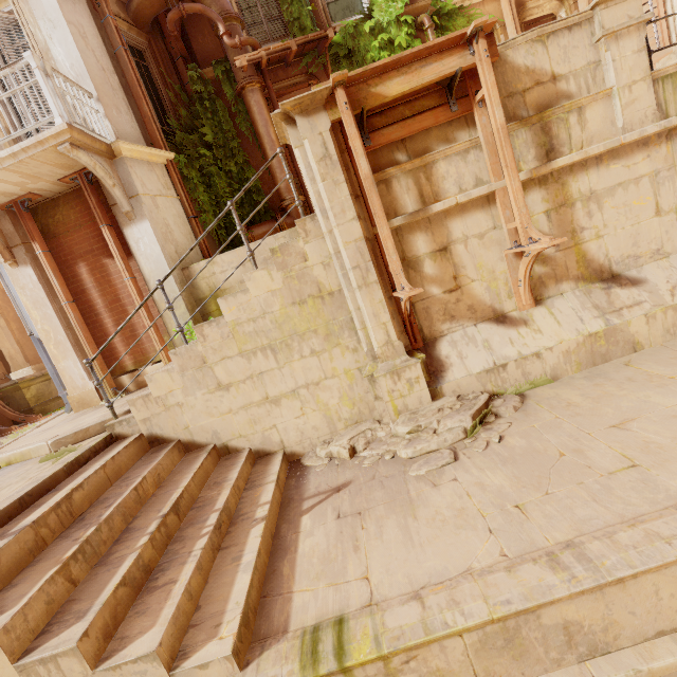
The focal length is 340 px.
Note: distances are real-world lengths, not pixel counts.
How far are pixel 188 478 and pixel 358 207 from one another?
4.13m

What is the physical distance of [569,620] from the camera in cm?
229

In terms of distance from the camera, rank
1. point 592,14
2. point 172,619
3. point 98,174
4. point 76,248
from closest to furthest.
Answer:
1. point 172,619
2. point 592,14
3. point 98,174
4. point 76,248

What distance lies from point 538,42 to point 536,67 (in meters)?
0.29

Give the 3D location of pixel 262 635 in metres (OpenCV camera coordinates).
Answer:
(-0.59, 2.33, 2.65)

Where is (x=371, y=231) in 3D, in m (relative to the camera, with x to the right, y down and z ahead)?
(0.46, -1.47, 4.63)

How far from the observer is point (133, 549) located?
124 inches

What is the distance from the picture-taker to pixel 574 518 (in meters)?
2.69

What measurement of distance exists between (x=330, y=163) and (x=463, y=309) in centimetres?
276

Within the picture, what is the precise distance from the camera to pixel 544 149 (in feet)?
15.4

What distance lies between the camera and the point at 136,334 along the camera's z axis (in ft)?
24.8

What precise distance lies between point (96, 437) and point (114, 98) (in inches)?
257

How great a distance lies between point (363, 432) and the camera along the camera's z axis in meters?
4.92

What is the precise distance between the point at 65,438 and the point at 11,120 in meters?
6.84

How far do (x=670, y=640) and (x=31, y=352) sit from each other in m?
15.7

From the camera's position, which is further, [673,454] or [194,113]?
[194,113]

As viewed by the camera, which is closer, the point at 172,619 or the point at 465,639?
the point at 465,639

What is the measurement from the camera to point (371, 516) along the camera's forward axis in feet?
11.4

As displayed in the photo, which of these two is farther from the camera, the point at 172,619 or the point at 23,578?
the point at 23,578

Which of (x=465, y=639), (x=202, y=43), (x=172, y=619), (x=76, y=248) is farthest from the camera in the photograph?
(x=202, y=43)

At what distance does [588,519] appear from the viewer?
264 cm

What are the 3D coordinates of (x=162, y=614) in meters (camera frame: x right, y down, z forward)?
(-1.37, 2.14, 2.63)

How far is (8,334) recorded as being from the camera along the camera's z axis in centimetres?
1103
